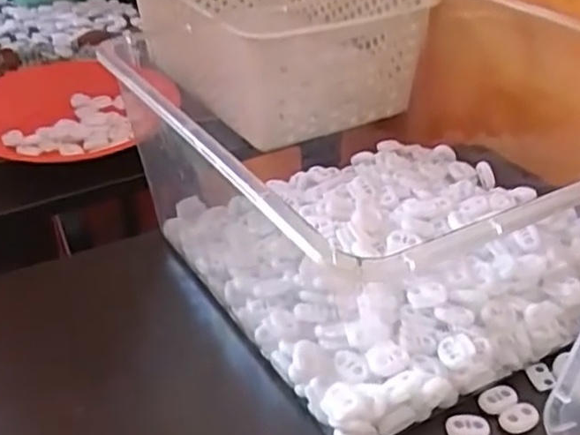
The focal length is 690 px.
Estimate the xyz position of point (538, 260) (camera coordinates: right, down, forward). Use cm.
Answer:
(15.4, 2.7, 43.1)

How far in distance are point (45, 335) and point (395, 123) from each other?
0.42 m

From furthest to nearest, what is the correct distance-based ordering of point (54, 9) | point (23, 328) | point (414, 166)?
point (54, 9) > point (414, 166) > point (23, 328)

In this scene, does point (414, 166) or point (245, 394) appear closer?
point (245, 394)

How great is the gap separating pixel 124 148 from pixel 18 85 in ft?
0.60

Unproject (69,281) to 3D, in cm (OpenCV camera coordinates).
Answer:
(-15.5, 4.5, 47.7)

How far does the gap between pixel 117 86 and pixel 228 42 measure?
0.12 meters

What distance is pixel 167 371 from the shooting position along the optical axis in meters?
0.42

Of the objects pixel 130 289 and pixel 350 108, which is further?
pixel 350 108

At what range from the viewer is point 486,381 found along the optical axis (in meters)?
0.38

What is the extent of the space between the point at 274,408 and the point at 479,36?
0.44 meters

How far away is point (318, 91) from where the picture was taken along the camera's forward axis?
649 mm

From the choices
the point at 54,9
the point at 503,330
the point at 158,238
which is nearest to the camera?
the point at 503,330

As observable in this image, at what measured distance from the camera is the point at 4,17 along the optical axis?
3.015ft

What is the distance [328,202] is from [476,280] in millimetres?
122

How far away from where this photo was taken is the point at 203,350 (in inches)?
16.70

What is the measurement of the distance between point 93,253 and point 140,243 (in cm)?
3.6

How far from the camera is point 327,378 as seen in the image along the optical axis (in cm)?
35.9

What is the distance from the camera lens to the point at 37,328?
1.474 ft

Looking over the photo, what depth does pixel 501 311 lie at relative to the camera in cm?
40.0

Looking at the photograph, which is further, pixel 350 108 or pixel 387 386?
pixel 350 108

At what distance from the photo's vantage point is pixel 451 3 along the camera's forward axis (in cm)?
63.2

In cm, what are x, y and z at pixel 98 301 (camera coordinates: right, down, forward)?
(-13.2, 5.8, 46.7)
